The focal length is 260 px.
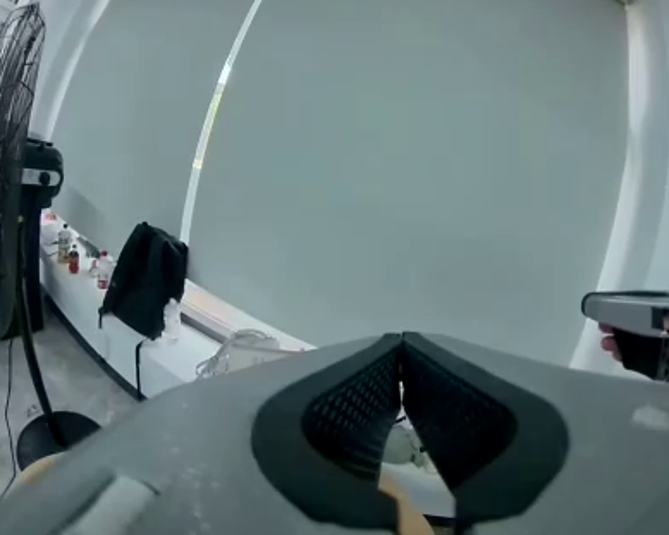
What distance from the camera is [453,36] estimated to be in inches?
25.41

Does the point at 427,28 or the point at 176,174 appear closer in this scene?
the point at 427,28

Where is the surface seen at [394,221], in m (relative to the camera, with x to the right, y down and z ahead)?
(0.209, -0.161, 0.892)

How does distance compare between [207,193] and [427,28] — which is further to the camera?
[207,193]

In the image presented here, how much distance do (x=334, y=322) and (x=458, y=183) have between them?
713mm

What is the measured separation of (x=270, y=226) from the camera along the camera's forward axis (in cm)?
106.8

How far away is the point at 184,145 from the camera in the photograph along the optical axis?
1.14m

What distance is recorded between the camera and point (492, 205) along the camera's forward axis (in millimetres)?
761

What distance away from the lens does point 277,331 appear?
3.825 feet

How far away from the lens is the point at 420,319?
94.6 centimetres

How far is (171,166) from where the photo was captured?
119.7 centimetres

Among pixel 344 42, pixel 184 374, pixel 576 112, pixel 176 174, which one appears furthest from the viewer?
pixel 176 174

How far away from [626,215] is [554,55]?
706 millimetres

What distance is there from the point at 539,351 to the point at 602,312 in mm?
900

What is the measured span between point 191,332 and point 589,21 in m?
2.35

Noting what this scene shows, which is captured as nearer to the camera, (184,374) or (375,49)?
(375,49)

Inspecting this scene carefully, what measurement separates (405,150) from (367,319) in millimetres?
649

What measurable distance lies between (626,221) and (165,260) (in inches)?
75.84

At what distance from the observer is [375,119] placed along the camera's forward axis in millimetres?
826

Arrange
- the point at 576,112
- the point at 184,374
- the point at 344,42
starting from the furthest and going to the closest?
the point at 184,374 > the point at 344,42 > the point at 576,112

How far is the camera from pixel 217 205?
3.749ft

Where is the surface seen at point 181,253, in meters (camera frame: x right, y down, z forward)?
(-0.732, -0.040, 1.232)

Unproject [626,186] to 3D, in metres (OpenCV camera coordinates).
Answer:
(1.085, -0.245, 0.555)
